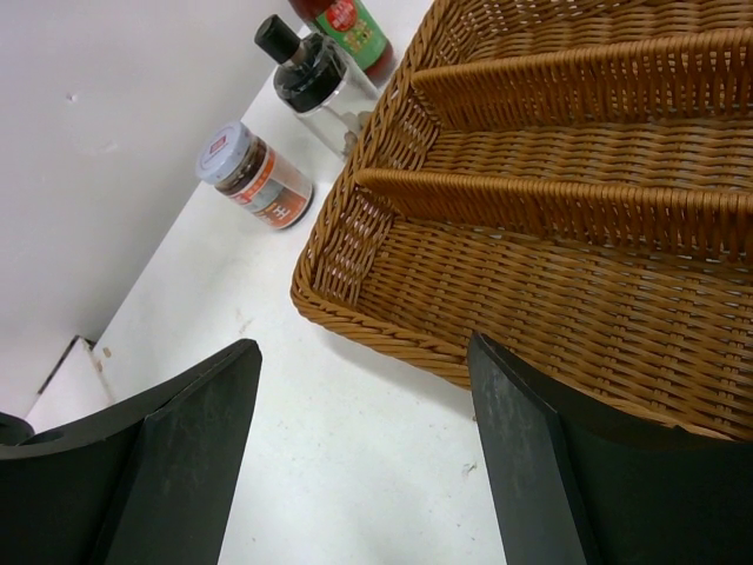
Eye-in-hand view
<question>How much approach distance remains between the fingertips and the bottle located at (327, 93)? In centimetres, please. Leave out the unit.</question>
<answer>25.4</answer>
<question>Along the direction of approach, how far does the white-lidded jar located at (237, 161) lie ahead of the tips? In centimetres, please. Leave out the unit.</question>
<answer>25.2</answer>
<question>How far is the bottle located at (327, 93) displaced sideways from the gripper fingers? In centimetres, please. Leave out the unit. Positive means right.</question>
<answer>-3.2</answer>
